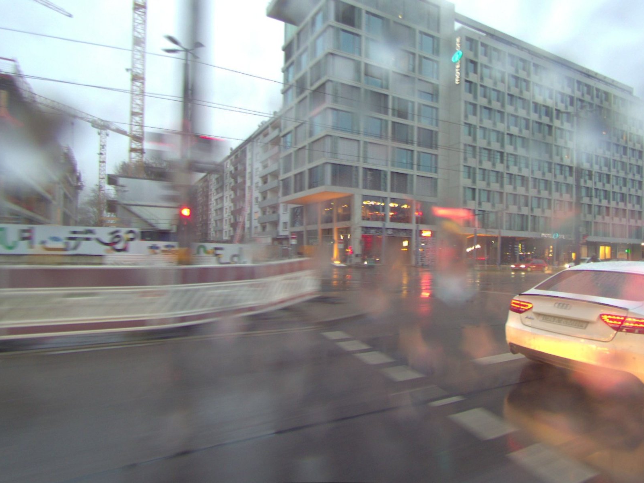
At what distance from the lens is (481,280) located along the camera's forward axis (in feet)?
14.7

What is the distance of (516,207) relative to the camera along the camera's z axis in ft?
193

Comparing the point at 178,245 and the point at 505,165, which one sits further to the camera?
the point at 505,165

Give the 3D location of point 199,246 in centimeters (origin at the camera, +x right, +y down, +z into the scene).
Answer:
(-206, 8, 667)

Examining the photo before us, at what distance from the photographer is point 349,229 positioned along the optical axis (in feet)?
140

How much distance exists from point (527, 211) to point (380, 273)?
31.6 metres

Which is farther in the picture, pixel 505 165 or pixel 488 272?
pixel 505 165

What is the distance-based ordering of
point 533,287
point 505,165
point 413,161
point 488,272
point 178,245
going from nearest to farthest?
point 533,287 < point 488,272 < point 178,245 < point 413,161 < point 505,165

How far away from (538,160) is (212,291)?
6670cm

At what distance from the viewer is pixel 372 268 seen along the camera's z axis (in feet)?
138

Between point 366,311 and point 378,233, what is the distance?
1341 inches

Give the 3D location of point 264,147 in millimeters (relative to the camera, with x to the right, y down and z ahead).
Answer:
(-1065, -1675, 7409)

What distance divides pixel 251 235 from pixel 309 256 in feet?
8.08

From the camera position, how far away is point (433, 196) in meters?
53.5

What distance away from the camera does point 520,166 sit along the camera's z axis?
59142 mm

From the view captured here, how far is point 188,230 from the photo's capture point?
21.6 feet

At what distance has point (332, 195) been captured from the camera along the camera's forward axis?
51.7 meters

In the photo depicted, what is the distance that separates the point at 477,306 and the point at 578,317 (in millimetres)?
1070

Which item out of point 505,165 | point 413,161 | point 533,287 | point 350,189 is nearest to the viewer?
point 533,287

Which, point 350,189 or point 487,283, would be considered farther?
point 350,189

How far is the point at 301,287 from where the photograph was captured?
923cm

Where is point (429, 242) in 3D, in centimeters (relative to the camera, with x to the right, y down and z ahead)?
(1461, 21, 5352)

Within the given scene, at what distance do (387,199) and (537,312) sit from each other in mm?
46498
